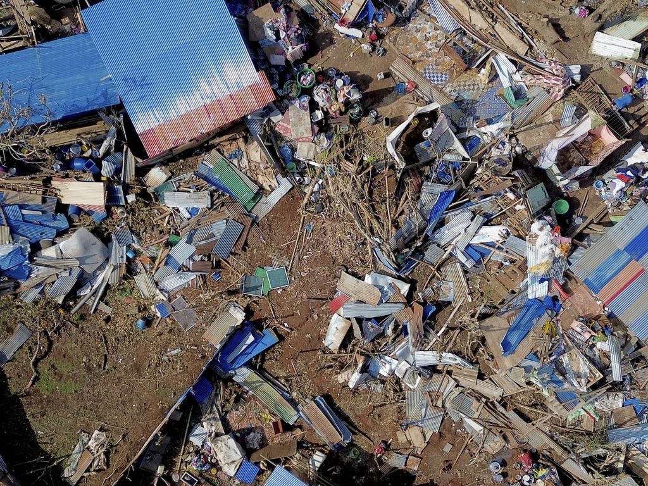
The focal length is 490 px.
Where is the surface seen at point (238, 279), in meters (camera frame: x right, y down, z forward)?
(-2.77, 1.18, 15.76)

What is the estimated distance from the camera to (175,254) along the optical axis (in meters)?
15.6

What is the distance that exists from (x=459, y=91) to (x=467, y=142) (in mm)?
1762

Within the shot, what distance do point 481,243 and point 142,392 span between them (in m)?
11.9

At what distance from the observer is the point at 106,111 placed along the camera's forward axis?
48.7 feet

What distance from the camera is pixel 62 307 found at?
15.4 metres

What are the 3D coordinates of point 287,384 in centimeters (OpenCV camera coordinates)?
(-120, 466, 1599)

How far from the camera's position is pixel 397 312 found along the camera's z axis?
15.6 metres

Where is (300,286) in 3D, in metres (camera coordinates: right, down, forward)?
(-0.78, 1.44, 15.86)

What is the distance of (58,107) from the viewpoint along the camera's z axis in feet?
46.7

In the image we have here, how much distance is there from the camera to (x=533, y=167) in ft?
51.1

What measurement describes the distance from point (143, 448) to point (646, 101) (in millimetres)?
19429

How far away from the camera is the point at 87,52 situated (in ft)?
46.9

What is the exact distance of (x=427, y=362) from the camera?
51.5 feet

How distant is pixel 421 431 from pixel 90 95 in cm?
1485

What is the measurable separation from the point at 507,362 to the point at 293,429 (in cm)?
727

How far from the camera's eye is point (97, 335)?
15507mm

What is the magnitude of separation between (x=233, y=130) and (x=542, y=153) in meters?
9.76
